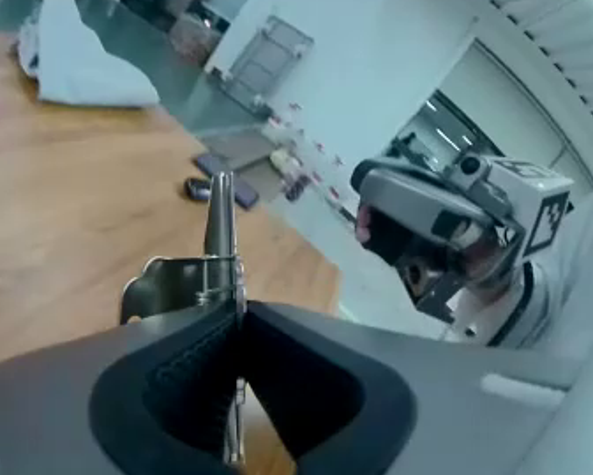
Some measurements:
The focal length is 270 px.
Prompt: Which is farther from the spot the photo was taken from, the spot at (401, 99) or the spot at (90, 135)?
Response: the spot at (401, 99)

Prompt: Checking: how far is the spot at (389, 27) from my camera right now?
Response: approximately 2.19 m

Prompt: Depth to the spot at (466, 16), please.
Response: approximately 1.97 m

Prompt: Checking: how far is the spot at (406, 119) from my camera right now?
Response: approximately 2.56 m

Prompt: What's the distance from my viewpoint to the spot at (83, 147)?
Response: approximately 0.31 m

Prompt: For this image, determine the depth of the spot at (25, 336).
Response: approximately 0.16 m

